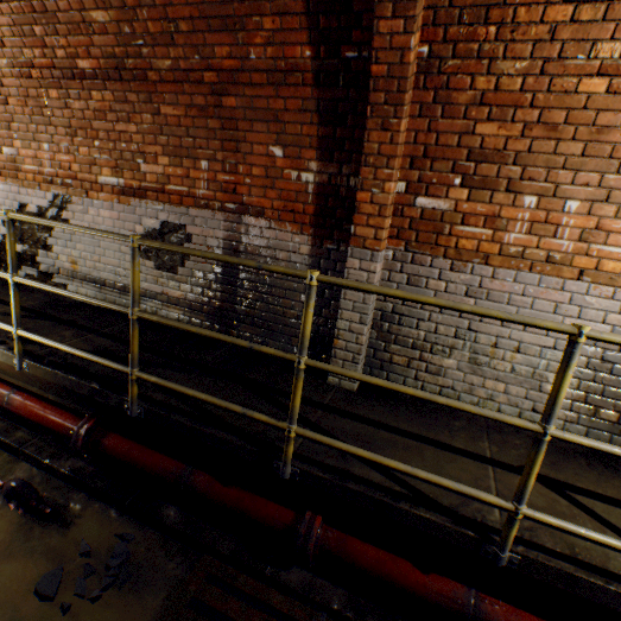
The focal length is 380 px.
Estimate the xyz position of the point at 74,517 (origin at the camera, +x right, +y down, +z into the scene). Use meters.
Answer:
(-1.86, 1.62, 2.93)

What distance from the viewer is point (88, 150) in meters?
4.06

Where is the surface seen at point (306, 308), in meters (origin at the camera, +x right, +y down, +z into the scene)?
(-0.02, -0.02, 2.11)

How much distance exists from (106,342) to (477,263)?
3478 mm

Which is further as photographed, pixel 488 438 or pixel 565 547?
pixel 488 438

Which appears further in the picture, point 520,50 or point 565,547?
point 520,50

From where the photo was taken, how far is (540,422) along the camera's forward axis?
6.15ft

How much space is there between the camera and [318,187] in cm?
333

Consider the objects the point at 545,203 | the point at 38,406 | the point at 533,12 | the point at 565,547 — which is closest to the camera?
the point at 565,547

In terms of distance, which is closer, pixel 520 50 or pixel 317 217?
pixel 520 50

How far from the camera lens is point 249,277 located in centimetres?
381

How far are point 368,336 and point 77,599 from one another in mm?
2812

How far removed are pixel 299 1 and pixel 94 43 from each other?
6.97ft

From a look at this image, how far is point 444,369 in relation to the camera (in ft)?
11.1

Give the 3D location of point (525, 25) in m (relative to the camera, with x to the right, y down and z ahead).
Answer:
(1.31, -1.75, 2.36)

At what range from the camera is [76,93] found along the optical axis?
382 cm

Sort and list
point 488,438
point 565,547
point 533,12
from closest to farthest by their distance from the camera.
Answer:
point 565,547 < point 533,12 < point 488,438

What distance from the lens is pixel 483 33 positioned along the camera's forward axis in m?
2.45

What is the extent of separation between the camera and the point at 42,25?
347 centimetres

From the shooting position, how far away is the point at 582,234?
2792 mm

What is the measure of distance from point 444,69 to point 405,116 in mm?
379

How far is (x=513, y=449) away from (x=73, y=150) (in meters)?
5.24

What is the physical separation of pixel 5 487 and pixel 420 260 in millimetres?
3763
